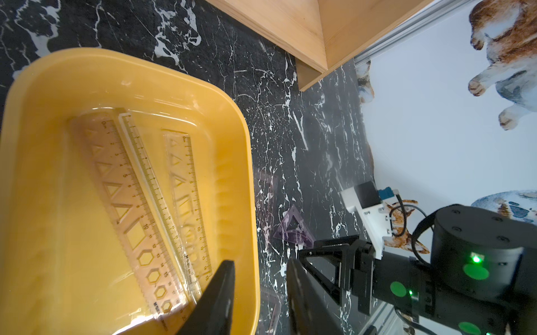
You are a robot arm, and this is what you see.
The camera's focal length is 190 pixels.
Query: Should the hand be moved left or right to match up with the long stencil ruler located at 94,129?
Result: left
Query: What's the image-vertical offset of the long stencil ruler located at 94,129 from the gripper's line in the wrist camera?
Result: up 38mm
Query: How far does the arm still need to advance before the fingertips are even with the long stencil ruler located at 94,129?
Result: 101mm
